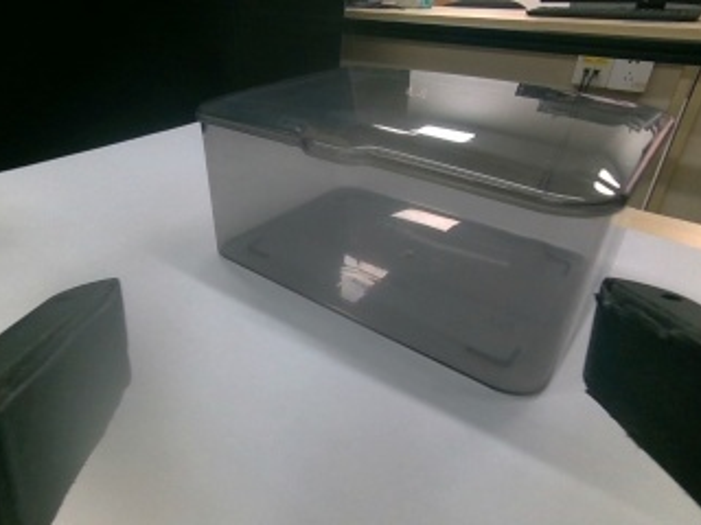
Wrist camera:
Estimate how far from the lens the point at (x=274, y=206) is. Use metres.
0.270 m

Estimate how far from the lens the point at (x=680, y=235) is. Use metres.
0.431 m

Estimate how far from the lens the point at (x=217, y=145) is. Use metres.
0.278 m

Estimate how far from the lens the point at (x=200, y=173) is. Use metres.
0.458 m

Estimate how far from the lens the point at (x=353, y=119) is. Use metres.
0.247 m

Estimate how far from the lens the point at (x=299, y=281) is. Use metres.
0.284 m

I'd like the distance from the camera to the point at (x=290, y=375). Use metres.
0.233 m

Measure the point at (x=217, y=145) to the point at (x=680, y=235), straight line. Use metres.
0.395 m

